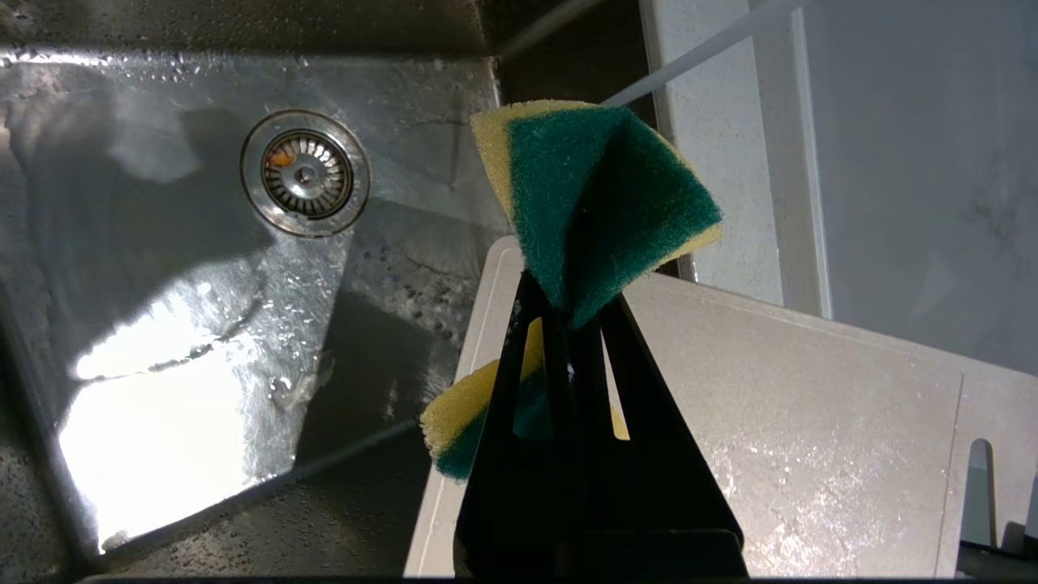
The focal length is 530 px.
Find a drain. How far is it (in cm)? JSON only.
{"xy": [304, 163], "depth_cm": 50.6}
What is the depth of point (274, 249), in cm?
48.9
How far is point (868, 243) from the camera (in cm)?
55.6
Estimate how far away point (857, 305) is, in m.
0.581
